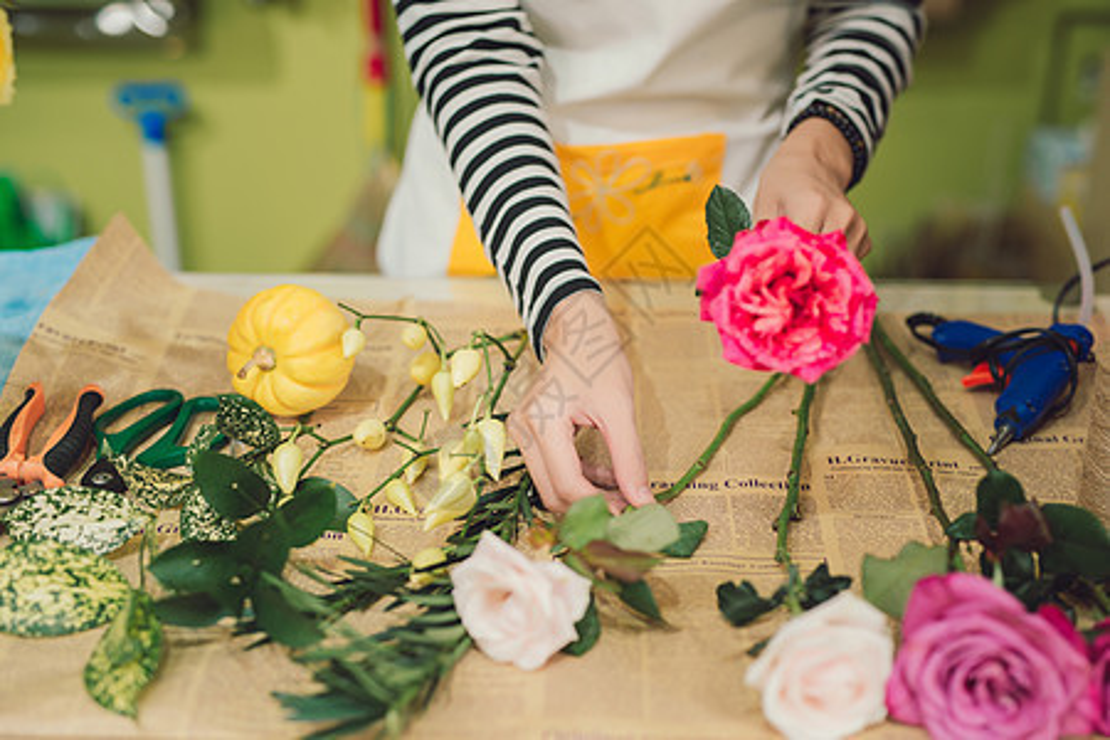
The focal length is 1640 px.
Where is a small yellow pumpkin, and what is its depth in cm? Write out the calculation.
Location: (289, 351)
Edge pixels: (277, 287), (302, 413)
Size in the image = √((302 - 277)² + (413 - 287)²) = 128 px
Real size ≈ 8.1 cm
Depth = focal length × real size / size in the image = 1640 × 8.1 / 128 = 103.8 cm
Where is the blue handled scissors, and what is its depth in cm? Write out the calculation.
Location: (146, 430)
Edge pixels: (82, 477), (215, 398)
Size in the image = √((215 - 82)² + (477 - 398)²) = 155 px
Real size ≈ 9.7 cm
Depth = focal length × real size / size in the image = 1640 × 9.7 / 155 = 102.6 cm
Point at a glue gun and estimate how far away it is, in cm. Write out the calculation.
Location: (1012, 368)
Edge pixels: (906, 321), (1074, 390)
Size in the image = √((1074 - 906)² + (390 - 321)²) = 182 px
Real size ≈ 11.6 cm
Depth = focal length × real size / size in the image = 1640 × 11.6 / 182 = 104.5 cm
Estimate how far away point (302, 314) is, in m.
1.044
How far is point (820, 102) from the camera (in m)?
1.129
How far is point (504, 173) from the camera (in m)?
1.041
